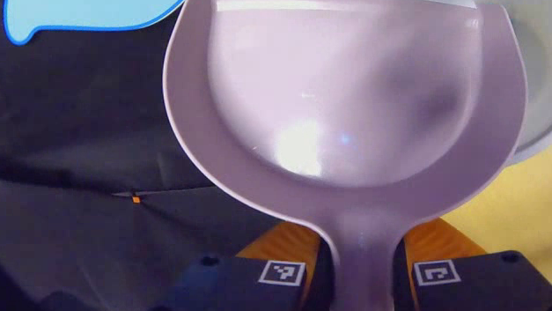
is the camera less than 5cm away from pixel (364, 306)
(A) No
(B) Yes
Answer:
A
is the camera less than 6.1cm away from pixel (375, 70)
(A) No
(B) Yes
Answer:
A
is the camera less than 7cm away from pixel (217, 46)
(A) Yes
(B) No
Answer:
B
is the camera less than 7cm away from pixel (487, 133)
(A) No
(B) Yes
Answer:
A
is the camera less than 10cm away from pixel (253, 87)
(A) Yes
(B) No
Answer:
B
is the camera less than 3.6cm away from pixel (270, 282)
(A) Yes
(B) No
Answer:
B
